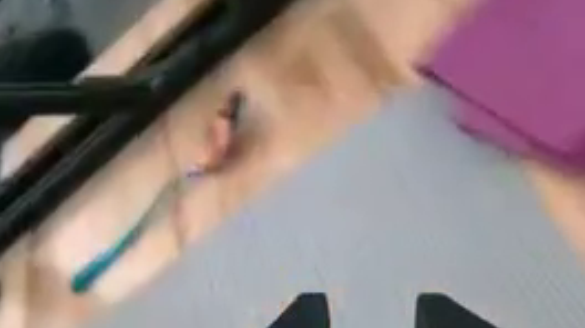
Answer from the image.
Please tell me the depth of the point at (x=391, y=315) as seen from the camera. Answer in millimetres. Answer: 351 millimetres.
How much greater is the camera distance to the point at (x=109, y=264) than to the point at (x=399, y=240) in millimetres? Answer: 170 millimetres.
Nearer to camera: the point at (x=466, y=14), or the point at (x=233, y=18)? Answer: The point at (x=466, y=14).
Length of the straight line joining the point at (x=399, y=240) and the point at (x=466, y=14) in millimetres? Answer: 152 millimetres.
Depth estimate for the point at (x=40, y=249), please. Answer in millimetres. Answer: 629 millimetres.
